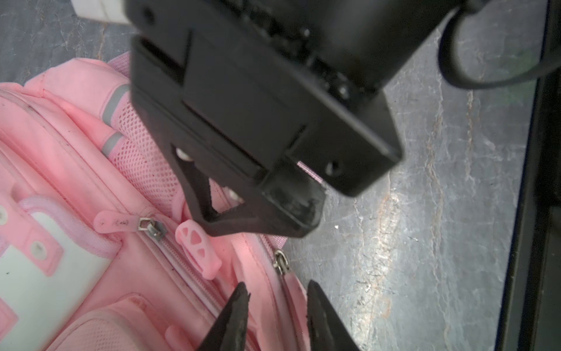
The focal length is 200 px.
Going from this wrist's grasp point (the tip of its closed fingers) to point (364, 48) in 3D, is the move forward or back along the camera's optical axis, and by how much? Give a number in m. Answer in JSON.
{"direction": "back", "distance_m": 0.045}

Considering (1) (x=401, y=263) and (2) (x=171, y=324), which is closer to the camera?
(2) (x=171, y=324)

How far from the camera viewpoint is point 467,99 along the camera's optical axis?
6.66 inches

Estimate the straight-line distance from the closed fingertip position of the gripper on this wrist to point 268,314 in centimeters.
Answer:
2.2

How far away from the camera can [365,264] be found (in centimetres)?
15.9

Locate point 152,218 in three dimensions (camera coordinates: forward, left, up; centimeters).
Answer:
(13.0, 8.3, -2.5)

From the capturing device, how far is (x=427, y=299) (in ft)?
0.494

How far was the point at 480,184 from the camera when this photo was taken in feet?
0.520

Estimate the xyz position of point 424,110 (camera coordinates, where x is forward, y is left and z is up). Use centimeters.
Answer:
(17.2, -12.8, 5.6)

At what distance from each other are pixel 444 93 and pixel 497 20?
8.1cm

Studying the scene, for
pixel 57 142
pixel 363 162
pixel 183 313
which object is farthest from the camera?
pixel 57 142

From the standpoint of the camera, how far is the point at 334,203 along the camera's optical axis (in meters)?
0.168

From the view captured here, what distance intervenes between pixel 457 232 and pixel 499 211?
3.6 cm

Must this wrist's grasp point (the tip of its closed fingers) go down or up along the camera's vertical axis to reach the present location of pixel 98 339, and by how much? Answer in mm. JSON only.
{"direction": "down", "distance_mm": 35}

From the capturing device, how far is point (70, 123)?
0.151 m

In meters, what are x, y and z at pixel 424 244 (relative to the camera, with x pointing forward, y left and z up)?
(0.157, -0.117, -0.049)

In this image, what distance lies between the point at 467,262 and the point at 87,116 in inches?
12.34

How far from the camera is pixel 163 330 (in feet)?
0.390

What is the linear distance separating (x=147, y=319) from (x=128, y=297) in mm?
24

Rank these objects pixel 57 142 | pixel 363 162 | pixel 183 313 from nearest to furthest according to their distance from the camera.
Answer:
pixel 363 162 → pixel 183 313 → pixel 57 142

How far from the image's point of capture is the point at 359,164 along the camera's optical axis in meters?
0.038

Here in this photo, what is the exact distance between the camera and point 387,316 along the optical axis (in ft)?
0.498

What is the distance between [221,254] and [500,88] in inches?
10.10

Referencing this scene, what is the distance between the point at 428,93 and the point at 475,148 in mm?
57

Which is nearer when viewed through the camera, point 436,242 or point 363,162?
point 363,162

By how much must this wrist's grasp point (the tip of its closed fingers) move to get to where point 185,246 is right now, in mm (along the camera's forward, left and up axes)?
(25, 56, 12)
